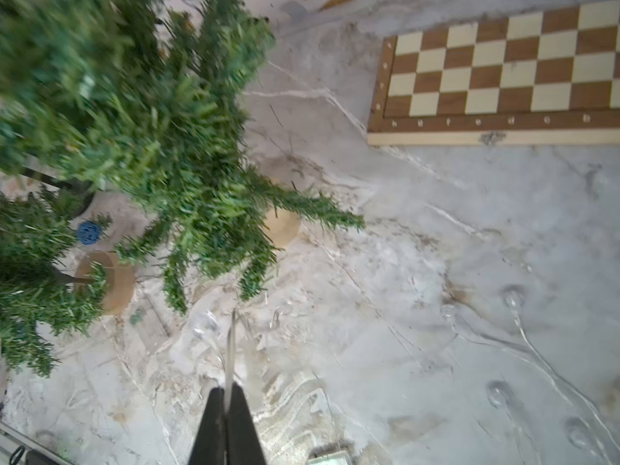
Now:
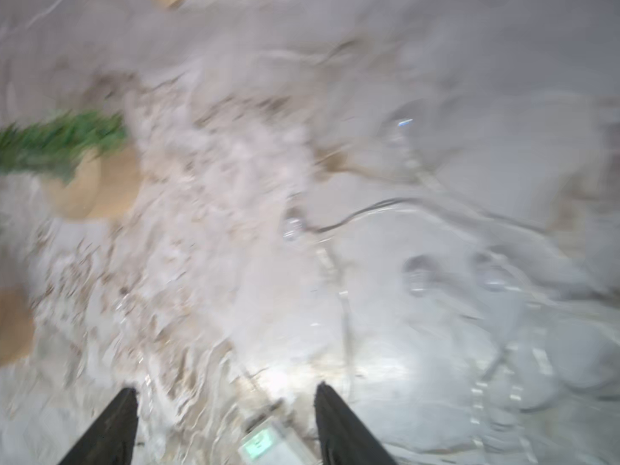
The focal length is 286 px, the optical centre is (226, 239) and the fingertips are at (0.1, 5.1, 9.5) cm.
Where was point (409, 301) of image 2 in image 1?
[486, 409]
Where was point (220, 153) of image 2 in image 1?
[371, 249]
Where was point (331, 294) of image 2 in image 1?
[425, 380]
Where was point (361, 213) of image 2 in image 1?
[467, 336]
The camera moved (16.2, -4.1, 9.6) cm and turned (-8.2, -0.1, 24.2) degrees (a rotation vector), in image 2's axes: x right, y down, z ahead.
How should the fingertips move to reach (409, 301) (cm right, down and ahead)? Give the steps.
Same point in image 1: (486, 409)
Lens distortion: small
With the camera's turn undone = (486, 409) rotated by (8.2, 0.1, -24.2) degrees = (512, 246)
Shift in x = 512 − 409 = 103 px
Pixels from centre = 512 − 226 = 286 px
Depth = (focal length × move right − pixels from centre × move ahead) / shift = (286 × 16.2 − 286 × 9.6) / 103 = (4633.2 − 2745.6) / 103 = 1887.6 / 103 = 18.3 cm
Right of the camera ≈ 11.8 cm
Down from the camera ≈ 3.7 cm
Offset = (right, down, depth) − fingertips = (11.8, 3.7, 18.3) − (0.1, 5.1, 9.5) = (11.7, -1.4, 8.8) cm
Is that point where the fingertips would close? no
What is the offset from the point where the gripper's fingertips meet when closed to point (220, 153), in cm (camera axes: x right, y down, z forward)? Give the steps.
Same point in image 1: (371, 249)
Lens distortion: small
With the camera's turn undone = (371, 249) rotated by (8.2, 0.1, -24.2) degrees = (357, 147)
Shift in x = 357 − 220 = 137 px
Pixels from centre = 357 − 226 = 131 px
Depth = (focal length × move right − pixels from centre × move ahead) / shift = (286 × 16.2 − 131 × 9.6) / 137 = (4633.2 − 1257.6) / 137 = 3375.6 / 137 = 24.6 cm
Right of the camera ≈ -0.5 cm
Down from the camera ≈ -6.9 cm
Offset = (right, down, depth) − fingertips = (-0.5, -6.9, 24.6) − (0.1, 5.1, 9.5) = (-0.6, -12.0, 15.1) cm
Is that point where the fingertips would close? no
